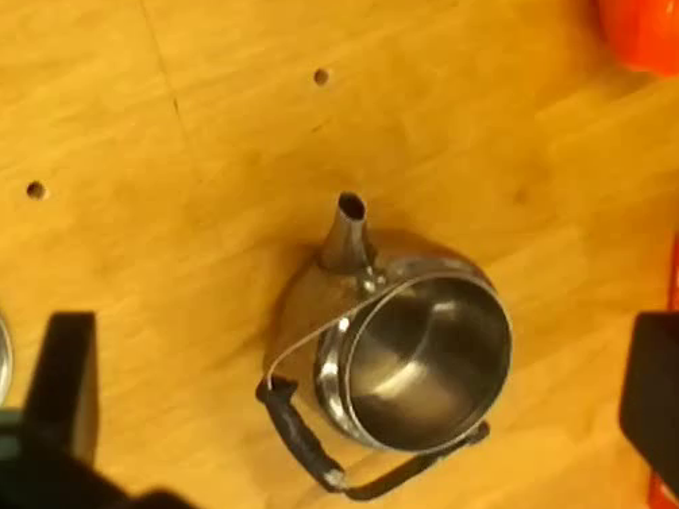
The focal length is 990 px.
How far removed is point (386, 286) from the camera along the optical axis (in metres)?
0.481

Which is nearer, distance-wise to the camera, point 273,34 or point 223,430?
point 273,34

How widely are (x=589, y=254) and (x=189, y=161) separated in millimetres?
271

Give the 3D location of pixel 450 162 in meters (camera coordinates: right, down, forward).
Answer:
(0.061, -0.052, 0.574)

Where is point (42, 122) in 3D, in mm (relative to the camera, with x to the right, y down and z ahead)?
(-142, -63, 457)

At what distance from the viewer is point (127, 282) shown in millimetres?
499

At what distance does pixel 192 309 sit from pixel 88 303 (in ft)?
0.187

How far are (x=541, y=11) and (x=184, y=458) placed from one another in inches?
12.57

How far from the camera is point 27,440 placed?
11.2 centimetres

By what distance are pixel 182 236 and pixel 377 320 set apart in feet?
0.421

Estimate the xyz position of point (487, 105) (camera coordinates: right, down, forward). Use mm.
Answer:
(82, -84, 575)

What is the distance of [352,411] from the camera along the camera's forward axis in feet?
1.609

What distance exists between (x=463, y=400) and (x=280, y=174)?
15.5 centimetres

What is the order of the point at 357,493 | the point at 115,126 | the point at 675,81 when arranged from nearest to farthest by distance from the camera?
the point at 115,126 < the point at 357,493 < the point at 675,81

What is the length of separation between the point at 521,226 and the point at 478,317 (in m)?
0.091

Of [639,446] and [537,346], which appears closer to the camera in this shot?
[639,446]

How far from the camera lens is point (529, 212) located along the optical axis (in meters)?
0.608

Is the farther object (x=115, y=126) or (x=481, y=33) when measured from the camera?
(x=481, y=33)

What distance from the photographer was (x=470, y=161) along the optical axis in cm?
57.9

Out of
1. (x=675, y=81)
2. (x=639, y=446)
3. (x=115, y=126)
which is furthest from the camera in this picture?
(x=675, y=81)

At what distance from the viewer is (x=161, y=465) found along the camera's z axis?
53.4 centimetres

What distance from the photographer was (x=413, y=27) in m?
0.540

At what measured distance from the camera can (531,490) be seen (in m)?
0.668
